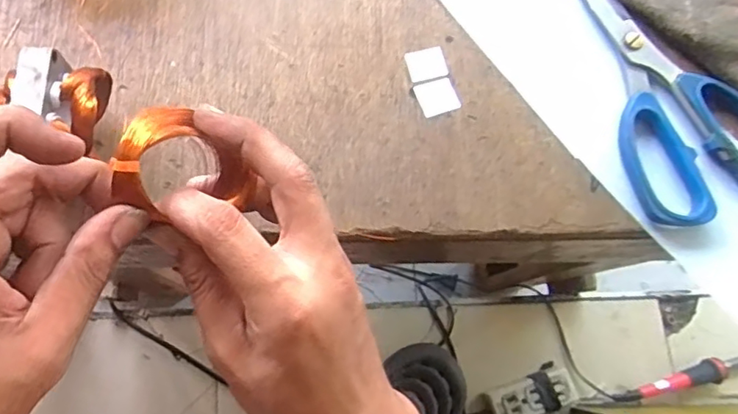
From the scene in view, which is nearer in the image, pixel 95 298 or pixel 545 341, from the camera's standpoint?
pixel 95 298

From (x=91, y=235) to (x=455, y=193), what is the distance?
7.54 inches

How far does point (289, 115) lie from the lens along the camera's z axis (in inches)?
12.54

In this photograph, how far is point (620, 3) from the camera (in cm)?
35.6

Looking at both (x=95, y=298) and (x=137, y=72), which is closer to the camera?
(x=95, y=298)

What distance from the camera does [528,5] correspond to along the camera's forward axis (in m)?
0.353

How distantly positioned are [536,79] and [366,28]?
0.347 feet

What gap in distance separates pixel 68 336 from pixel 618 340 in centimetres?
76.6

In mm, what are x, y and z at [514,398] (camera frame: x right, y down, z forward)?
(179, 240, 769)

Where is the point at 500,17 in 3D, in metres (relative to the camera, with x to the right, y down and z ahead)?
(0.080, -0.118, 0.350)

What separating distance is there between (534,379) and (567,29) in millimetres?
545

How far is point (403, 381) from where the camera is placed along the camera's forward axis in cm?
70.0

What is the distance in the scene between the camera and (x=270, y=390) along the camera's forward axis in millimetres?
234

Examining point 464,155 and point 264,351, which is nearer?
point 264,351

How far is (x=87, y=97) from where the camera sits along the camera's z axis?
0.250 metres

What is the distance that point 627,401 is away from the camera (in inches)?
31.52

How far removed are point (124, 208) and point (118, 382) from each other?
1.963ft

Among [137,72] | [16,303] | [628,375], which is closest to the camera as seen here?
[16,303]

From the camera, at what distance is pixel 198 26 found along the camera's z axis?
1.058 feet

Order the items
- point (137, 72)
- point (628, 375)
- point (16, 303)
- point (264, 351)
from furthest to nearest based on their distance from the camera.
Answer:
point (628, 375) → point (137, 72) → point (264, 351) → point (16, 303)

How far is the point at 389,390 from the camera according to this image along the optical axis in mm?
277

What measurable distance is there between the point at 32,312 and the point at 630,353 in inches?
31.24

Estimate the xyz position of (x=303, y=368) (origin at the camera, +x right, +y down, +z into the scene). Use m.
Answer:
(-0.027, 0.064, 0.232)
